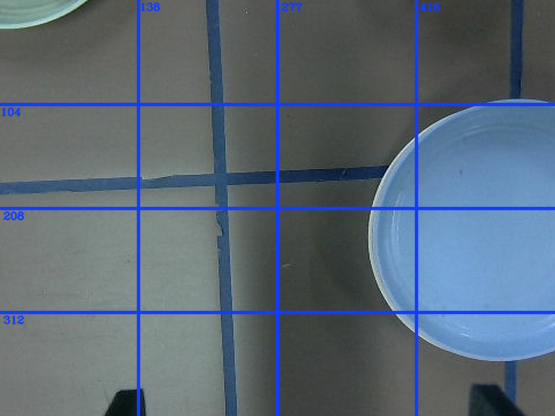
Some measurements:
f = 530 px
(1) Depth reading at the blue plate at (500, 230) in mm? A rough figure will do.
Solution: 441
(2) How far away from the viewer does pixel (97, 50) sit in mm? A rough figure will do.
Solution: 421
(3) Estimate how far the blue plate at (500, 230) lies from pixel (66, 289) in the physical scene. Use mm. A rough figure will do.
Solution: 365
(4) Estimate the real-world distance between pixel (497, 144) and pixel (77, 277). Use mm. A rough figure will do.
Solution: 360
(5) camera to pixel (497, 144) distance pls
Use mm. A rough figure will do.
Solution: 425
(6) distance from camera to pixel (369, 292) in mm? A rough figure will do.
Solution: 453
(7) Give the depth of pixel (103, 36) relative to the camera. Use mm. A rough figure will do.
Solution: 420
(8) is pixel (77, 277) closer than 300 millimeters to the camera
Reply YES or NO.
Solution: NO
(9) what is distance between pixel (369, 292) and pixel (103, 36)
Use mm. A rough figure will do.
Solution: 303
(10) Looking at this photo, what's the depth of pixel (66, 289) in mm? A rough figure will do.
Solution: 443
